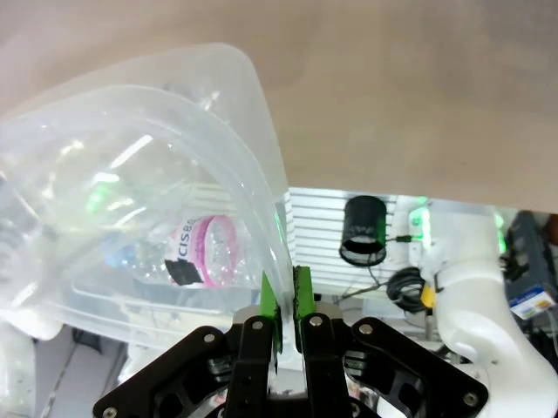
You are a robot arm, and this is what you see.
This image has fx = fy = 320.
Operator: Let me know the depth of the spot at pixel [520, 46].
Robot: 189 mm
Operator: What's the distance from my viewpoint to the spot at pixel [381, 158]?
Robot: 318 mm
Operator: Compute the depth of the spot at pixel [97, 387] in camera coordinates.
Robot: 2426 mm
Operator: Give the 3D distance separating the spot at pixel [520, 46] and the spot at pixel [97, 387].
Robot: 3527 mm
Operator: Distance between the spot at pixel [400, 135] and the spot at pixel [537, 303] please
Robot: 1465 mm
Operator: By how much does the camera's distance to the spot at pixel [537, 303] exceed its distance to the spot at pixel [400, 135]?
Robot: 814 mm
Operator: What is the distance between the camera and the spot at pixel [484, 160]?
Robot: 284 mm
